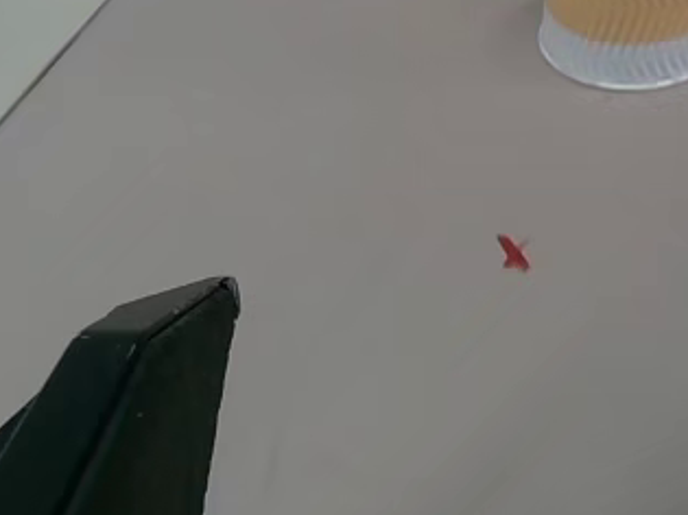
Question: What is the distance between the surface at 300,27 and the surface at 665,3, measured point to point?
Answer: 15.2cm

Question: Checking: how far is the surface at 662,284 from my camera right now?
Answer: 24.1cm

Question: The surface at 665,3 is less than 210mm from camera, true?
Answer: No

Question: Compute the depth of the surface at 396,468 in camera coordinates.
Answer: 22.4cm

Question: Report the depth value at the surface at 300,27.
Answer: 36.6cm

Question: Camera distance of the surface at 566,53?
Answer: 30.8cm

